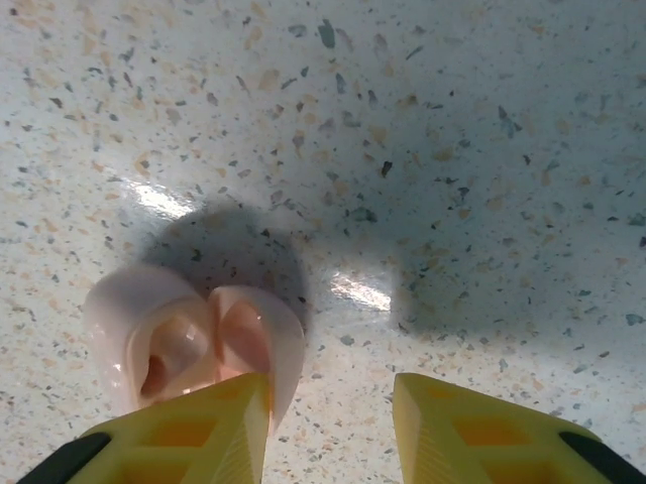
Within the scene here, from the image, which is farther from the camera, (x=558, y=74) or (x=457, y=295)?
(x=457, y=295)

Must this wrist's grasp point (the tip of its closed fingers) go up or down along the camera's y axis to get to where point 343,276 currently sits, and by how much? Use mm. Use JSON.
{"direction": "up", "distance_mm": 27}

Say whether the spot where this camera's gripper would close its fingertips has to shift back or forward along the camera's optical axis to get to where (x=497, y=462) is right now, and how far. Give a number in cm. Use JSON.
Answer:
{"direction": "back", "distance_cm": 3.6}

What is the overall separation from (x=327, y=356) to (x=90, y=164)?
79 mm

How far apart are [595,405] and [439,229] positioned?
0.229ft

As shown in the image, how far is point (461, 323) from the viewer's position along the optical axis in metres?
0.102

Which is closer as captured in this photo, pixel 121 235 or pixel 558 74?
pixel 558 74

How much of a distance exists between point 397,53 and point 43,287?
114 mm

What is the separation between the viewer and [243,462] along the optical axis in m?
0.070

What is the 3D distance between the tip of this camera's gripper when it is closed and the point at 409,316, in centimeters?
2.8

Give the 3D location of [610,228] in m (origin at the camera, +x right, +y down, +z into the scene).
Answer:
(0.063, -0.004, 0.087)

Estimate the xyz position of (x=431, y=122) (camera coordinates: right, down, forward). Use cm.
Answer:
(2.2, -2.6, 8.2)

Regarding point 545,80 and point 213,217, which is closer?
point 545,80

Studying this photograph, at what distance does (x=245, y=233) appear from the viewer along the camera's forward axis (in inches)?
3.86

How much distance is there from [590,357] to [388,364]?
52mm

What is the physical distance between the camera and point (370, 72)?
0.260 feet

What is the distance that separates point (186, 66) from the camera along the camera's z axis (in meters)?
0.083

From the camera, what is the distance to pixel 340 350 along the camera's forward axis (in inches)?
4.33

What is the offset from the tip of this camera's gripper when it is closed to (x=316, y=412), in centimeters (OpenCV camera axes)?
(-0.4, 1.7, 2.8)

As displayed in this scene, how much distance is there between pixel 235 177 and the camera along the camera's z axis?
0.303 ft

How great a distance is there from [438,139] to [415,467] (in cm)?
6.5

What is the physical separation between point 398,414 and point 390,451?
4.6cm

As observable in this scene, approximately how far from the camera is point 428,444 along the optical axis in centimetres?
6.4

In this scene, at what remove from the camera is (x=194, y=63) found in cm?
8.3

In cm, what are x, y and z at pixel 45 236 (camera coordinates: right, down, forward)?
(-7.5, -0.3, 10.6)
